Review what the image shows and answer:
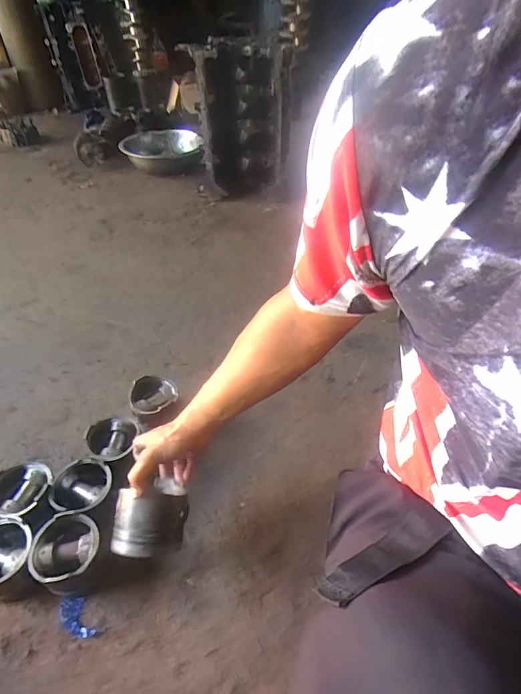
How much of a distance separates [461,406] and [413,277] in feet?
0.28

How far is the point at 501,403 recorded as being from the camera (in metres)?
0.21

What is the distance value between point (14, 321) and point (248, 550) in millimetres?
846

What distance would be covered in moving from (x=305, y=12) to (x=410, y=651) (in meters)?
2.25

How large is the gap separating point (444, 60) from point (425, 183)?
0.147ft

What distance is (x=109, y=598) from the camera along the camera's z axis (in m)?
0.61

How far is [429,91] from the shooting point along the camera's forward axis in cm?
16.2

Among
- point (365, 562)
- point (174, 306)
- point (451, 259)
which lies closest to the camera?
point (451, 259)

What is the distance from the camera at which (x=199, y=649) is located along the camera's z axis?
56.5cm

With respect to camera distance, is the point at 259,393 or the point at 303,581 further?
the point at 303,581

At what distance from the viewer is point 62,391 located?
34.92 inches

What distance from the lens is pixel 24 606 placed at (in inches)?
23.64

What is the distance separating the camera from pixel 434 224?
18.6cm

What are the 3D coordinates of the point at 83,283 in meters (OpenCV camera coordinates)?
(-0.521, -0.188, 1.196)

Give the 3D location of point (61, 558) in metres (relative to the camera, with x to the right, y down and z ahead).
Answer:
(-0.284, 0.302, 0.578)

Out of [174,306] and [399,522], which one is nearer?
[399,522]

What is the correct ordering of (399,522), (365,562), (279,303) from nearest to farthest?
(365,562)
(399,522)
(279,303)

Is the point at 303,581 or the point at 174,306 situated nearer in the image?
the point at 303,581

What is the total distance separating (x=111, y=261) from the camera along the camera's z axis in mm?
1284

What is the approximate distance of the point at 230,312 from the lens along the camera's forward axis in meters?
1.11

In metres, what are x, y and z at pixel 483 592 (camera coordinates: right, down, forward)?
(0.150, 0.166, 0.274)

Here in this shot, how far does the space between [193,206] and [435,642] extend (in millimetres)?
1543

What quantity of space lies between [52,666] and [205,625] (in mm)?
208
